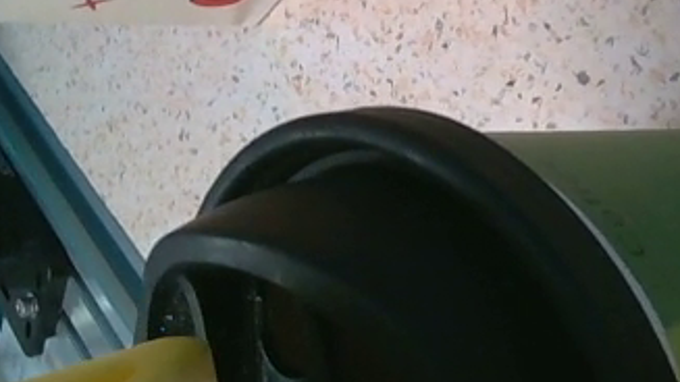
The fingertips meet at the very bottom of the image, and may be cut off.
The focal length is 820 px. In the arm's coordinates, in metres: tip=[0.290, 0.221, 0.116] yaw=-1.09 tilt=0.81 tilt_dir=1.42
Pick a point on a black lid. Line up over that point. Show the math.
Black lid: at (412, 337)
Going straight down, the gripper lands at: (468, 376)
Error right in the picture ~ 0.007 m, ignoring height (the point only appears left of the landing spot because of the viewpoint)
Error up in the picture ~ 0.010 m
Picture right, in the arm's axes = (cos(yaw), sin(yaw)) = (cos(-1.09), sin(-1.09)) = (0.462, -0.887)
Picture up, in the arm's axes = (-sin(yaw), cos(yaw)) = (0.887, 0.462)
Move = error right * picture right + error up * picture up = 0.007 * (0.462, -0.887) + 0.010 * (0.887, 0.462) = (0.012, -0.002) m
Target = tip + move = (0.290, 0.221) + (0.012, -0.002) = (0.302, 0.219) m
Length of the move = sqrt(0.012**2 + (-0.002)**2) = 0.012 m
Lined up before moving (within 0.02 m)? 0.012 < 0.02, so yes
